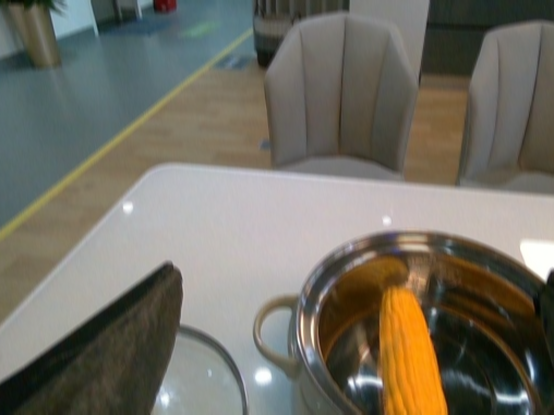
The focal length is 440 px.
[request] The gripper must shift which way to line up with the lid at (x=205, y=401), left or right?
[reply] left
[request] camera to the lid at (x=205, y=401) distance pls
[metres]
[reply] 0.450
